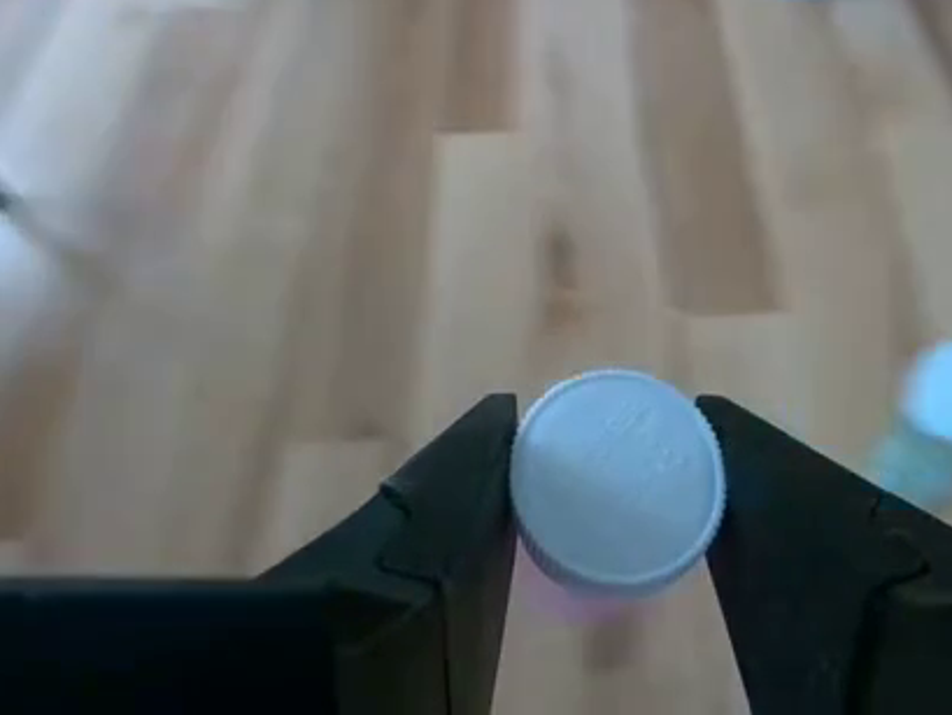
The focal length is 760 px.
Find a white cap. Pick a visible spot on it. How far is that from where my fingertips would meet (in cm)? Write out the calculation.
Where the fingertips would meet: at (619, 434), depth ≈ 11.0 cm
White cap: at (620, 471), depth ≈ 9.0 cm
Ahead = object depth - fingertip depth = 9.0 - 11.0 = -2.0 cm
Right of the fingertips ≈ -0.2 cm
Down from the fingertips ≈ 0.1 cm
Distance = sqrt(ahead^2 + right^2 + down^2) = sqrt((-2.0)^2 + (-0.2)^2 + 0.1^2) = 2.0 cm
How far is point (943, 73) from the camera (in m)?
0.327
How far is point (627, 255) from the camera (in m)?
0.290
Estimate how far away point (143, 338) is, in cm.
29.1
